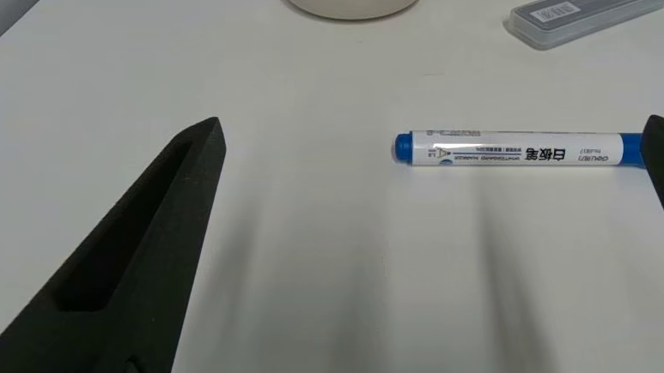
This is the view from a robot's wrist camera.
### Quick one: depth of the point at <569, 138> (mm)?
250 mm

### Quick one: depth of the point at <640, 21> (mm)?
351 mm

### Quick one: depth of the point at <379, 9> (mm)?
357 mm

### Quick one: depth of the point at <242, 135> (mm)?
288 mm

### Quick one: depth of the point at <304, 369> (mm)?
194 mm

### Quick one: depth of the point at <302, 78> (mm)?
322 mm

